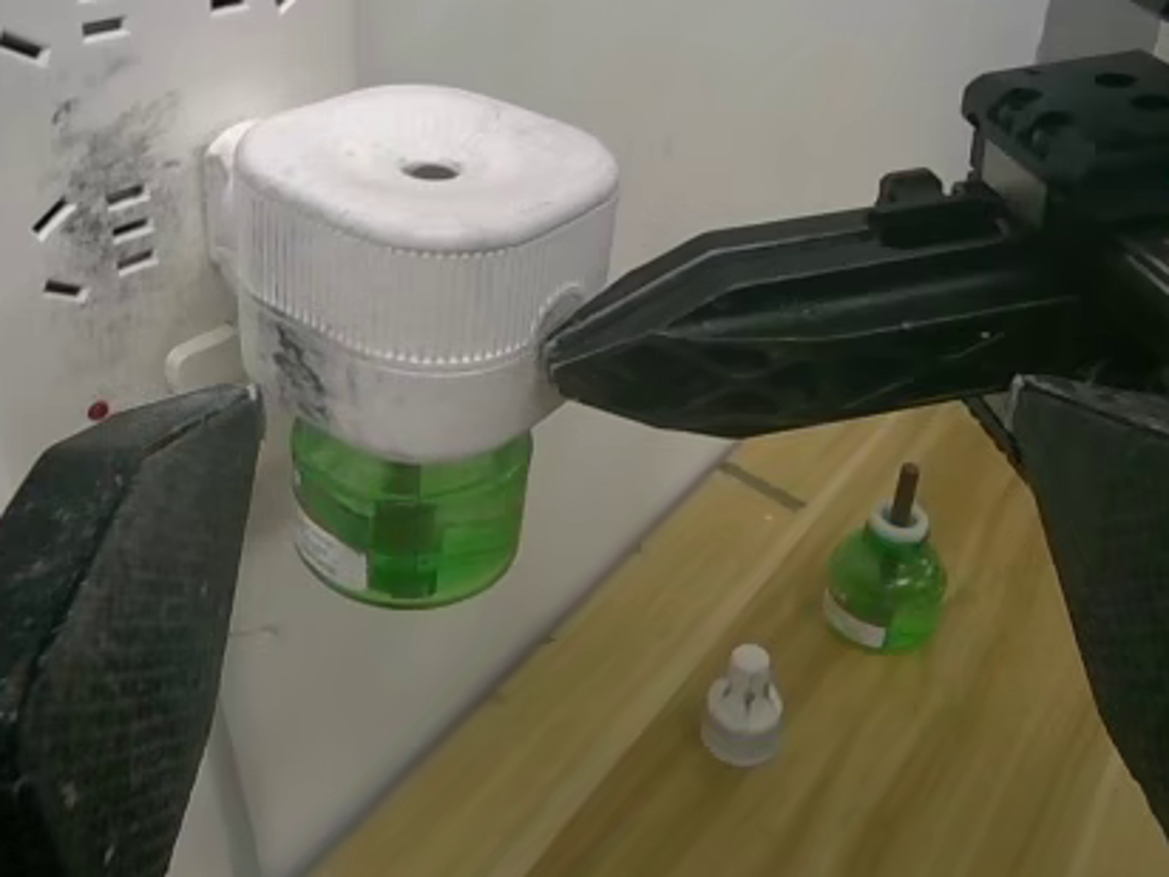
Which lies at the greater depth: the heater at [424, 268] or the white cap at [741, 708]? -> the white cap
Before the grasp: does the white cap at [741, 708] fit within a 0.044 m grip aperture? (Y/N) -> Y
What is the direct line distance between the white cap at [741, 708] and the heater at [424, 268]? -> approx. 27.4 cm
